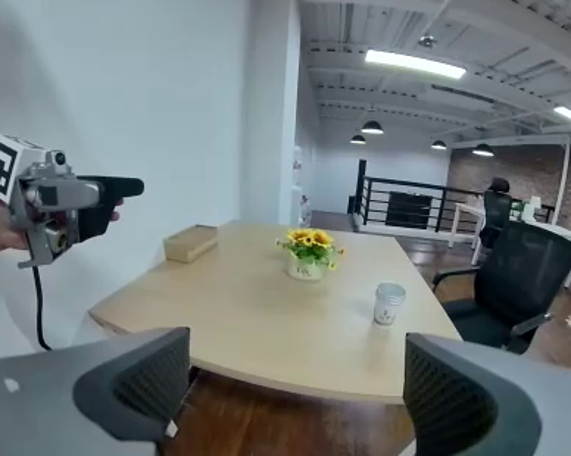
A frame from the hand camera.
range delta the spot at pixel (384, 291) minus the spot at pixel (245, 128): -0.94 meters
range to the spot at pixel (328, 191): 5.38 meters
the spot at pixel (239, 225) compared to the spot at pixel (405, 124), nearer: the spot at pixel (239, 225)
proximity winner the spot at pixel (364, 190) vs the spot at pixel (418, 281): the spot at pixel (418, 281)
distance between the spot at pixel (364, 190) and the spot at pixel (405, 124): 2.05 meters
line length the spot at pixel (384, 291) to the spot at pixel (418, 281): 0.32 meters
